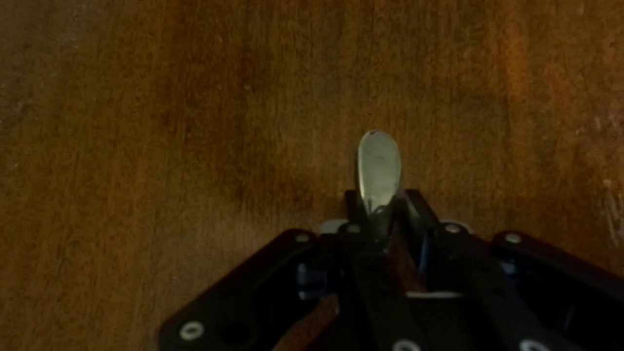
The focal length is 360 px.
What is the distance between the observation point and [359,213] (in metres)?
0.143

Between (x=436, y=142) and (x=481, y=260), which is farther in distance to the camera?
(x=436, y=142)

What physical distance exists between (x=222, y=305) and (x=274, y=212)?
91 mm

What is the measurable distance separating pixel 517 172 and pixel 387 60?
9.0 centimetres

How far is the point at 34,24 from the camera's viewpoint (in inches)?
8.09

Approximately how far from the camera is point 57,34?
0.669ft

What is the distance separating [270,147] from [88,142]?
0.095m

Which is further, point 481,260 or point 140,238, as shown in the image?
point 140,238

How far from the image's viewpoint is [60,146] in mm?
188

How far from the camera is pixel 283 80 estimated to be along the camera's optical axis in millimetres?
196

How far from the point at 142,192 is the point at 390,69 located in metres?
0.146

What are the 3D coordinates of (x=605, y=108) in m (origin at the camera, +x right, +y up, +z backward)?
(0.155, 0.036, -0.191)

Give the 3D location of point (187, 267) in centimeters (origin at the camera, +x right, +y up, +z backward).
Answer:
(-6.1, -4.4, -17.3)

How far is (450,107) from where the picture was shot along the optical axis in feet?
0.630

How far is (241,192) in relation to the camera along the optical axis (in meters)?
0.181

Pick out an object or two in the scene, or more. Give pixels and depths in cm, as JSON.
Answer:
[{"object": "worktop", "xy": [195, 146], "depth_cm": 18.7}, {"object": "metal utensil", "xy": [379, 167], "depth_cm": 15.7}]

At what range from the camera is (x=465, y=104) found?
19.2 cm

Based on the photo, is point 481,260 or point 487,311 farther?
point 481,260
